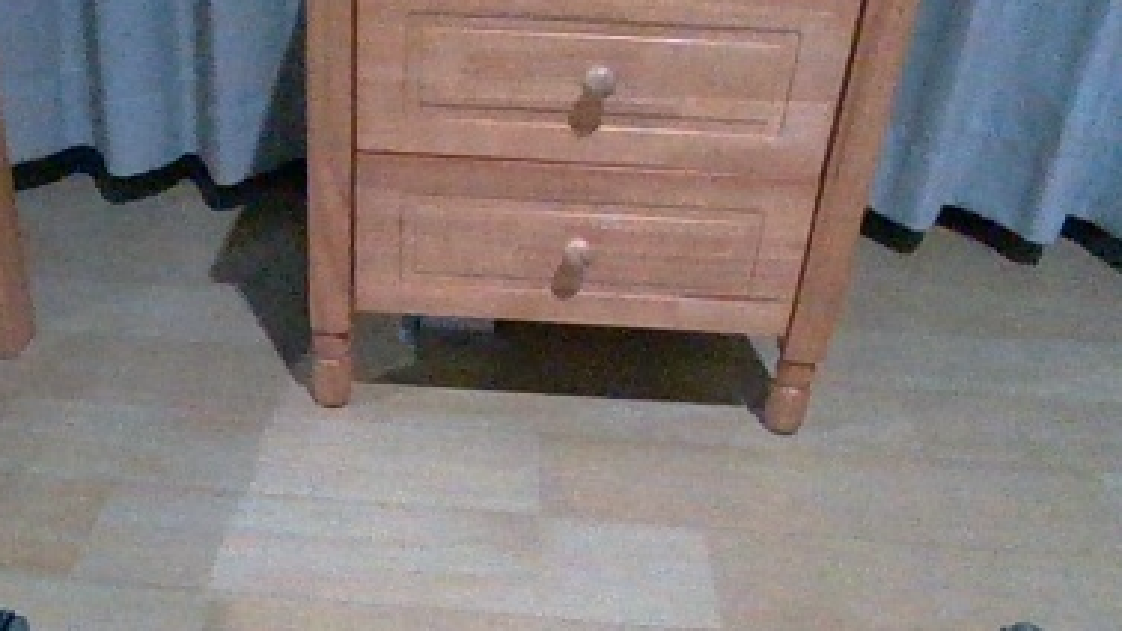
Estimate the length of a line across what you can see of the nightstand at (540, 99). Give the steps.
Physical span: about 43.3 cm
Edges: (307, 86), (884, 120)
Span in the image = sqrt((884 - 307)^2 + (120 - 86)^2) = 578 px
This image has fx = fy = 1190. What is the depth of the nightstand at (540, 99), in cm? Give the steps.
Distance from the camera = focal length * physical span / span in the image = 1190 * 43.3 / 578 = 89.1 cm
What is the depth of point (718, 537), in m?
0.947
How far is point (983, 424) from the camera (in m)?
1.092
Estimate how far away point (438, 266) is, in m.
0.995
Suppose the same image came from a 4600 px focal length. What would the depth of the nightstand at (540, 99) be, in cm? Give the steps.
Distance from the camera = focal length * physical span / span in the image = 4600 * 43.3 / 578 = 344.6 cm
